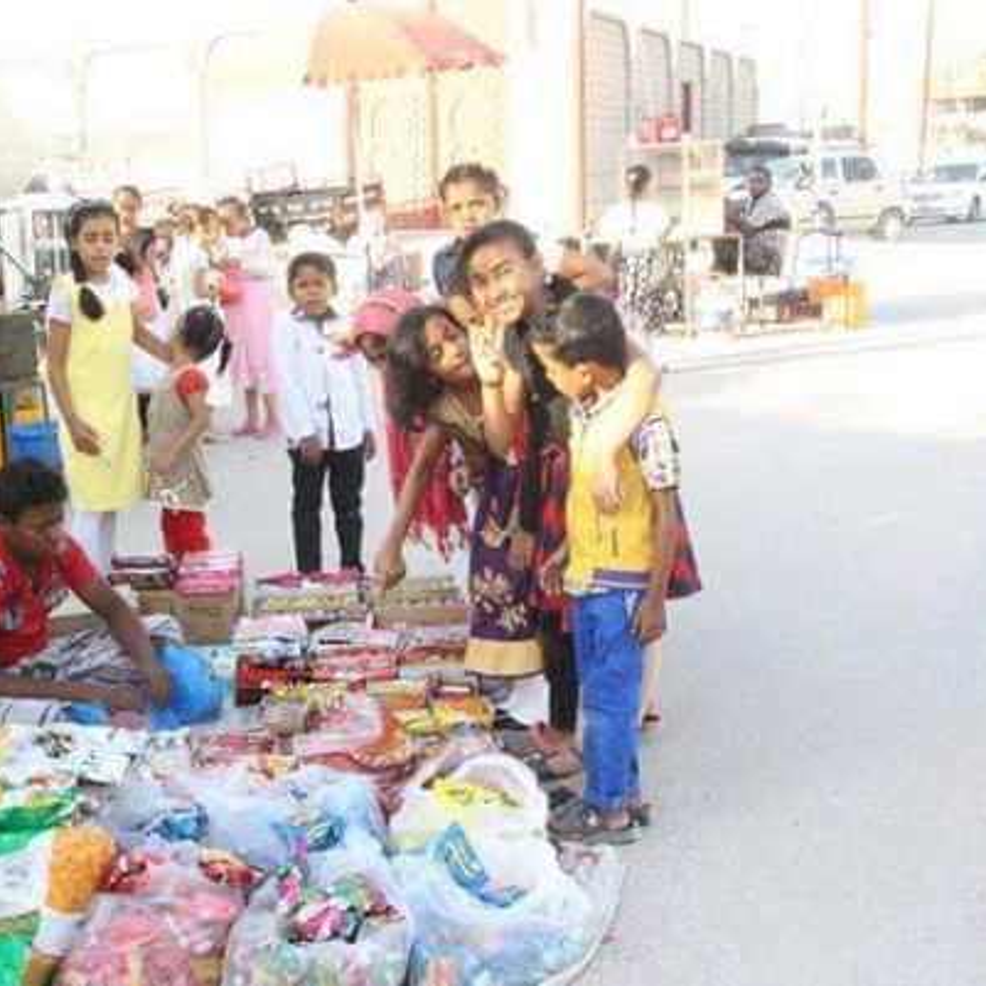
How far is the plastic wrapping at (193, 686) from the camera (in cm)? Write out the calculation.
Endpoints: (174, 643), (174, 729)
Actual span: about 30.8 cm
Span in pixels = 729 - 643 = 86 px
Focal length: about 1520 px
Depth = focal length * actual span / span in pixels = 1520 * 30.8 / 86 = 544.4 cm
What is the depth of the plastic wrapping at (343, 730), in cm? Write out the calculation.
Endpoints: (300, 758), (377, 699)
Actual span: about 30.7 cm
Span in pixels = sqrt((377 - 300)^2 + (758 - 699)^2) = 97 px
Depth = focal length * actual span / span in pixels = 1520 * 30.7 / 97 = 481.1 cm
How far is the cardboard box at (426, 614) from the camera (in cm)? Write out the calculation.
Endpoints: (374, 619), (467, 612)
Actual span: about 37.4 cm
Span in pixels = sqrt((467 - 374)^2 + (619 - 612)^2) = 93 px
Depth = focal length * actual span / span in pixels = 1520 * 37.4 / 93 = 611.3 cm
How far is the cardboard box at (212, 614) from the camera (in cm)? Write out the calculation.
Endpoints: (172, 606), (243, 606)
Actual span: about 29.8 cm
Span in pixels = 243 - 172 = 71 px
Depth = focal length * actual span / span in pixels = 1520 * 29.8 / 71 = 638.0 cm
